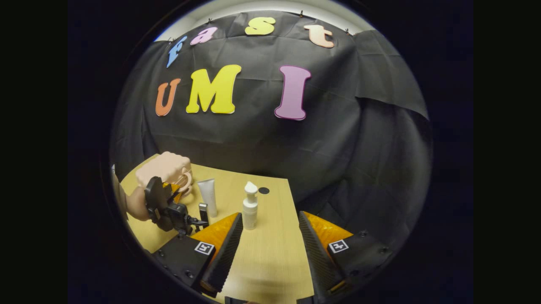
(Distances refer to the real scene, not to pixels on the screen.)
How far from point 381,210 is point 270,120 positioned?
33.52 inches

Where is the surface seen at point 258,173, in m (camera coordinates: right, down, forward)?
(-0.062, 0.061, 0.853)

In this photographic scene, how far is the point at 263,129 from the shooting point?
2.390 ft

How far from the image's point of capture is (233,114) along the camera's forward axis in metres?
0.694

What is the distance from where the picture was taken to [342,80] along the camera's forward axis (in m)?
0.609

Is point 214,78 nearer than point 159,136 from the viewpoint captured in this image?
Yes

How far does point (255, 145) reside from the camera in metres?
0.770

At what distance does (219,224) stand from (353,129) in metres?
0.900

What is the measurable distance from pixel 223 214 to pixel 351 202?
30.30 inches

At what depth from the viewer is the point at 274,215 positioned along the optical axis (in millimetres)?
554

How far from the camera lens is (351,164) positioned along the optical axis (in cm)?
80.2

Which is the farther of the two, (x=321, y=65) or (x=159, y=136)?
(x=159, y=136)

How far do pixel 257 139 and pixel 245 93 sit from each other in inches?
11.88

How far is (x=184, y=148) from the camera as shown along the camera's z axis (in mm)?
793

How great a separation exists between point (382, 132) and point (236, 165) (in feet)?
2.977

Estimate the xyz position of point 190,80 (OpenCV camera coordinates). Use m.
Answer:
(-0.486, -0.596, 0.611)

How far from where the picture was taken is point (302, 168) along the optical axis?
837 mm

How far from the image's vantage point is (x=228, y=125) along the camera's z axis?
28.26 inches

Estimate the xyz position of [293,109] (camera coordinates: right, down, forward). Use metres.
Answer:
(0.135, -0.332, 0.679)

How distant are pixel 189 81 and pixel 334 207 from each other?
1.388m
